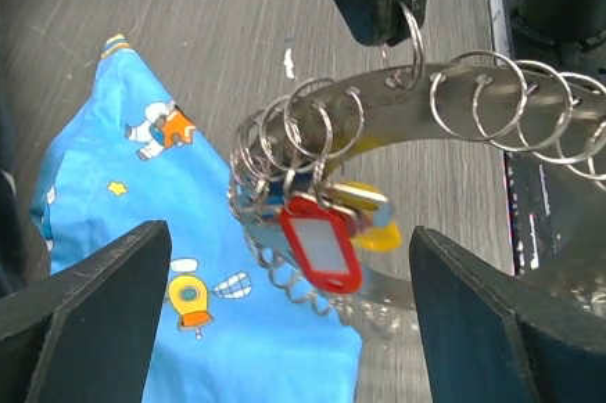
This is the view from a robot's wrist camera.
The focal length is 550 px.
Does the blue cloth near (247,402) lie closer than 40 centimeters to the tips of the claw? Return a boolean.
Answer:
True
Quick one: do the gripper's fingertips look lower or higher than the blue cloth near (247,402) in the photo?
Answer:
Higher
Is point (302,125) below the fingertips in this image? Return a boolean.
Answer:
False
